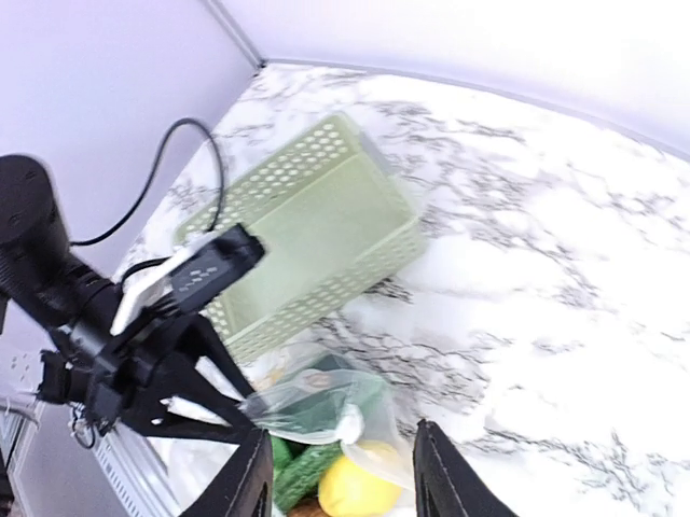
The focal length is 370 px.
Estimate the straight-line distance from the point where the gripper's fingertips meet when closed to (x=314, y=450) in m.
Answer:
0.184

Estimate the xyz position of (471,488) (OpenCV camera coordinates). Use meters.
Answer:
(0.027, 0.047, 0.061)

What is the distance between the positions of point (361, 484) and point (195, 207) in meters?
0.546

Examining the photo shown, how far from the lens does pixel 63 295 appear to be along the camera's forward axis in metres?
0.181

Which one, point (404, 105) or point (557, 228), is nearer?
point (557, 228)

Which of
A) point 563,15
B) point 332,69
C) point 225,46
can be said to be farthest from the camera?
point 225,46

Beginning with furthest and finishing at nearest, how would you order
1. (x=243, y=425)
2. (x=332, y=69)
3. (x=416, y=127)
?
(x=332, y=69)
(x=416, y=127)
(x=243, y=425)

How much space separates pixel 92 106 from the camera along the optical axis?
0.573 m

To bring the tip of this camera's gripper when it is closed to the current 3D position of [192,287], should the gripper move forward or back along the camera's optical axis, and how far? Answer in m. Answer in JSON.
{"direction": "forward", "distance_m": 0.083}

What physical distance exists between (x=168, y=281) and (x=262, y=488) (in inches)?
5.12

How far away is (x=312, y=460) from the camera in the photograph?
242 millimetres

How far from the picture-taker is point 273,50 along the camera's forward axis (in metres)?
0.741

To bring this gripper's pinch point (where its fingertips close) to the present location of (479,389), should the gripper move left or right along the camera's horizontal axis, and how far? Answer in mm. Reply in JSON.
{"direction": "right", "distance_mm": 140}

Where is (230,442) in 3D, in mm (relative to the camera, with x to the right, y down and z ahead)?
(-66, 117, 207)

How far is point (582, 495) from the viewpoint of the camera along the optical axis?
244mm

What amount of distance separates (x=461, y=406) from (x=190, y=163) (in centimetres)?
65.8

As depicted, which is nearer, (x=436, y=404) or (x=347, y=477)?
(x=347, y=477)

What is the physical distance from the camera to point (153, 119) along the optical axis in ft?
2.256

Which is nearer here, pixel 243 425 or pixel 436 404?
pixel 243 425

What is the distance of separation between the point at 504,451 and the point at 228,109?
85.3 cm

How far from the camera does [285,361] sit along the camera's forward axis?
0.436 meters

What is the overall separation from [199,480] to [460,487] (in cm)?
47.7

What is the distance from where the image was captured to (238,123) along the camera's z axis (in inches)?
27.08

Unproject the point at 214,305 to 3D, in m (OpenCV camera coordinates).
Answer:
(-0.160, 0.065, 0.470)

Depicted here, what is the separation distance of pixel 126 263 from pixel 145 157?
0.228 meters

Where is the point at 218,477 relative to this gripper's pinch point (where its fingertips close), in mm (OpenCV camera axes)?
(-26, -4, -26)

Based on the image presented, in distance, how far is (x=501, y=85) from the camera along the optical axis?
0.471m
